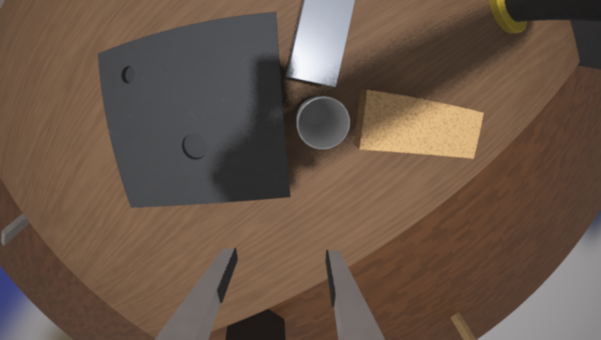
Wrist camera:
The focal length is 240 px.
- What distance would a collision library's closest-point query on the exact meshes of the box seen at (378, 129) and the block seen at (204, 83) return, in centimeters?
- 8.7 cm
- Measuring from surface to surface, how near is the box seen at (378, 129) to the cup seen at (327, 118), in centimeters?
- 3.5 cm
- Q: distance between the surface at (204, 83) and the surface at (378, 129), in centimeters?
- 20.2 cm
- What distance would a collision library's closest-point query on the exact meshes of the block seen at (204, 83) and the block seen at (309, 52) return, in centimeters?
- 0.6 cm
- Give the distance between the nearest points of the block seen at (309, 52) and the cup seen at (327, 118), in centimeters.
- 1.1 cm
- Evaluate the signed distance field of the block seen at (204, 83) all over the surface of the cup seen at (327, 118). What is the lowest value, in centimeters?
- 1.2 cm
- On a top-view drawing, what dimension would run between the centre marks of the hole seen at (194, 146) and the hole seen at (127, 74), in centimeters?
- 11.3 cm
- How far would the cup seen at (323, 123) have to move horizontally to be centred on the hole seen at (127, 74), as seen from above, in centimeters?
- 21.5 cm
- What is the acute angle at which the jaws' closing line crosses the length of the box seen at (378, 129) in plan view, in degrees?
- 4 degrees
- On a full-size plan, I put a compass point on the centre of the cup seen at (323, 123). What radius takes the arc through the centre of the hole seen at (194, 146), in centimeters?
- 13.4 cm
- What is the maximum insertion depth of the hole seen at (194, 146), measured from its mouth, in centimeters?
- 0.8 cm
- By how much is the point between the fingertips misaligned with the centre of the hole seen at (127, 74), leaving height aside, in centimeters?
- 19.4 cm
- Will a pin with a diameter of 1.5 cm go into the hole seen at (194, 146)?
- yes
